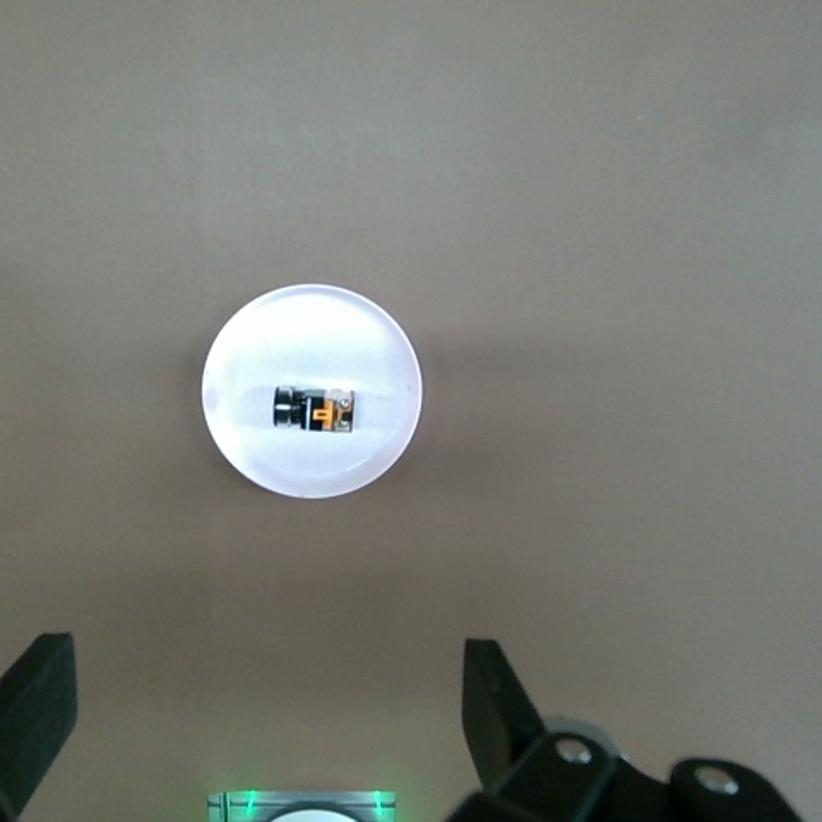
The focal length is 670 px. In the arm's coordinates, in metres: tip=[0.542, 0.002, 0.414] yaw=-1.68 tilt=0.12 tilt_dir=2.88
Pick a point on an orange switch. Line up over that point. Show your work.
Orange switch: at (315, 410)
Where the gripper would land: (310, 370)
Offset right in the image ≈ 0.005 m
Offset up in the image ≈ -0.028 m
Image right, in the arm's axes = (cos(yaw), sin(yaw)) = (cos(-1.68), sin(-1.68)) = (-0.109, -0.994)
Image up, in the arm's axes = (-sin(yaw), cos(yaw)) = (0.994, -0.109)
Move = offset right × image right + offset up × image up = 0.005 × (-0.109, -0.994) + (-0.028) × (0.994, -0.109) = (-0.028, -0.002) m
New position = tip + move = (0.542, 0.002) + (-0.028, -0.002) = (0.514, 0.000) m
Distance to move = √((-0.028)² + (-0.002)²) = 0.028 m
Lined up already (within 0.02 m)? 0.028 ≥ 0.02, so no
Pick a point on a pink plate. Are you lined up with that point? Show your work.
Pink plate: at (238, 437)
Where the gripper would land: (310, 370)
Offset right in the image ≈ -0.064 m
Offset up in the image ≈ -0.059 m
Image right, in the arm's axes = (cos(yaw), sin(yaw)) = (cos(-1.68), sin(-1.68)) = (-0.109, -0.994)
Image up, in the arm's axes = (-sin(yaw), cos(yaw)) = (0.994, -0.109)
Move = offset right × image right + offset up × image up = -0.064 × (-0.109, -0.994) + (-0.059) × (0.994, -0.109) = (-0.052, 0.070) m
New position = tip + move = (0.542, 0.002) + (-0.052, 0.070) = (0.490, 0.072) m
Distance to move = √((-0.052)² + 0.070²) = 0.087 m
Lined up (within 0.02 m)? 0.087 ≥ 0.02, so no
